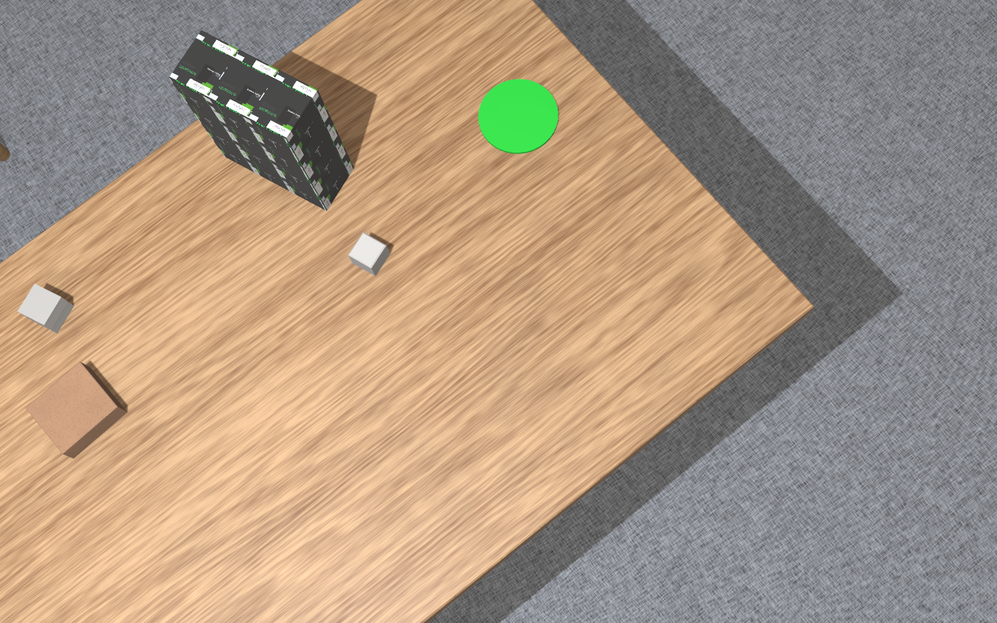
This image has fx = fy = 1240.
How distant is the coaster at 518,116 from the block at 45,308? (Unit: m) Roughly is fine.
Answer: Going straight from the block at 45,308 to the coaster at 518,116 covers 0.6 meters.
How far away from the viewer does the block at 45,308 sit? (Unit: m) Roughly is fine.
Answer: The camera sees the block at 45,308 at a depth of 1.4 meters.
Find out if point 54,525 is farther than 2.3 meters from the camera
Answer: No.
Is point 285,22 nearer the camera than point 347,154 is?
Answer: No.
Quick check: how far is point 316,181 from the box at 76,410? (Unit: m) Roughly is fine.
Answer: The box at 76,410 lies at a distance from point 316,181 of about 0.4 meters.
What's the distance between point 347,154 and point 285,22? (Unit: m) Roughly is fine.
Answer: A string stretched from point 347,154 to point 285,22 would measure 1.3 meters.
